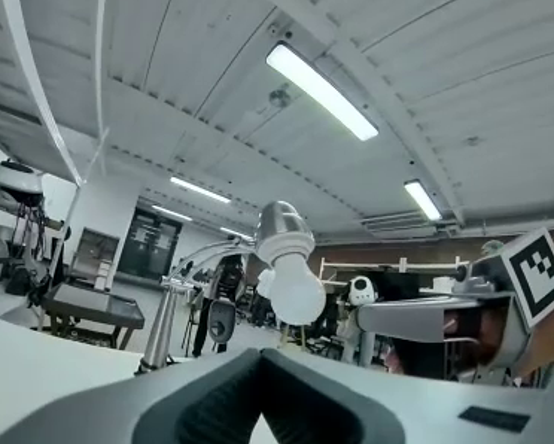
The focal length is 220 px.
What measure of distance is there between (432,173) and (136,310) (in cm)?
332.6

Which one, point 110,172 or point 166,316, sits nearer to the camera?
point 166,316

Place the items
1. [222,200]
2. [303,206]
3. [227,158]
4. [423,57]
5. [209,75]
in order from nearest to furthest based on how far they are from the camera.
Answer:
[423,57], [209,75], [227,158], [222,200], [303,206]

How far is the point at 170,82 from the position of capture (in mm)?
2118

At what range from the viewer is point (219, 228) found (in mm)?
5180

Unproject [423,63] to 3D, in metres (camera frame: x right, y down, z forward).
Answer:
(1.207, -1.288, 1.478)

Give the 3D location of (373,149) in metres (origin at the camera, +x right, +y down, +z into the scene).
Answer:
(1.205, -0.906, 2.687)

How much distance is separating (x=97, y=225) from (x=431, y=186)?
6333 millimetres

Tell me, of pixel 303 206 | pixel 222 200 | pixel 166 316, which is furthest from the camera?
pixel 303 206

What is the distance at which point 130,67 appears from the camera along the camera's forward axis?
6.223 ft

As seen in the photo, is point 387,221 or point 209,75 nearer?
point 209,75

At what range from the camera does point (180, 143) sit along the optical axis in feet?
10.775

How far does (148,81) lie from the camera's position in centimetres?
209.4

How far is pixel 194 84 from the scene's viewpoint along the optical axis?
2130 mm

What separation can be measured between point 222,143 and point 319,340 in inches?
151.59

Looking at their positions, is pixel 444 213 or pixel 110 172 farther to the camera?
pixel 110 172

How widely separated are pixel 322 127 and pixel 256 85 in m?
0.879

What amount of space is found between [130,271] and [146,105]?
3899mm

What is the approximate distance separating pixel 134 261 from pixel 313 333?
422.2 cm

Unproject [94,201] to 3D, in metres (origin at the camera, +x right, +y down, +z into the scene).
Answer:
(-3.968, -0.489, 4.031)

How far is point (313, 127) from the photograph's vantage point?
2544 millimetres

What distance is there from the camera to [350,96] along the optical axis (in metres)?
2.002

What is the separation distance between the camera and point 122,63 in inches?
72.02
